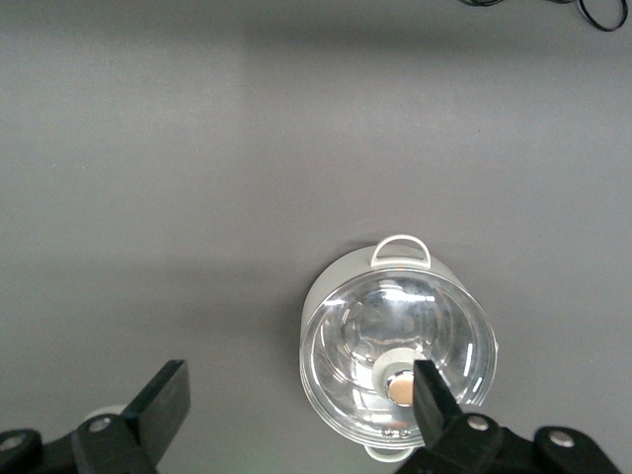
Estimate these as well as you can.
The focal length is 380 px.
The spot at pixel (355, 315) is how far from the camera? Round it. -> 22 in
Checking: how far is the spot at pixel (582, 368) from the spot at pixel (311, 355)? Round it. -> 18 in
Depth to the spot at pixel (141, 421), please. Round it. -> 5 in
